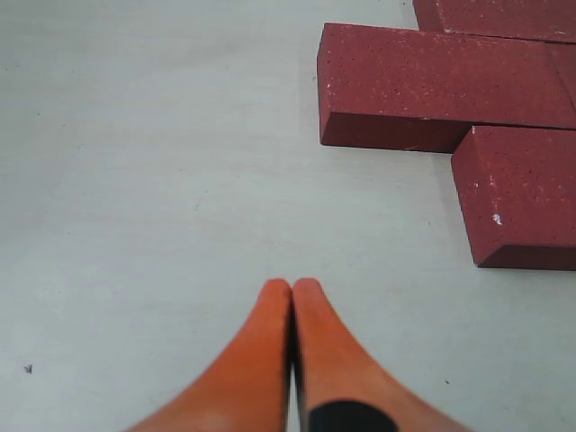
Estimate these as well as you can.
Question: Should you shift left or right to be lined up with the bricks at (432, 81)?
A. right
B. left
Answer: A.

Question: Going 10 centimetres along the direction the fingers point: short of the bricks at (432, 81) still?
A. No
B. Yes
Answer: B.

